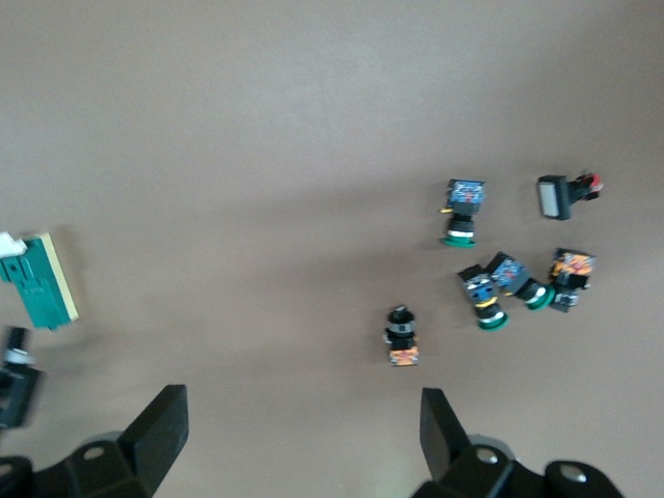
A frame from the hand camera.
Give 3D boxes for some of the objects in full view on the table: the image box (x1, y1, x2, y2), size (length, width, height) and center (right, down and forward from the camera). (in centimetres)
1. small toy figure: [537, 172, 603, 220]; [7.1, 4.7, 3.1]; [27.5, -6.2, 46.3] cm
2. small toy figure: [440, 178, 485, 248]; [7.6, 4.4, 2.7]; [14.9, -4.4, 47.5] cm
3. small toy figure: [549, 248, 596, 312]; [7.6, 3.7, 2.7]; [29.1, 3.8, 49.3] cm
4. small toy figure: [458, 265, 509, 332]; [8.2, 3.5, 3.5]; [18.7, 6.2, 49.9] cm
5. small toy figure: [487, 252, 555, 310]; [8.8, 3.8, 2.9]; [22.9, 4.0, 49.5] cm
6. small toy figure: [383, 305, 419, 366]; [7.6, 4.0, 3.0]; [8.8, 11.2, 52.0] cm

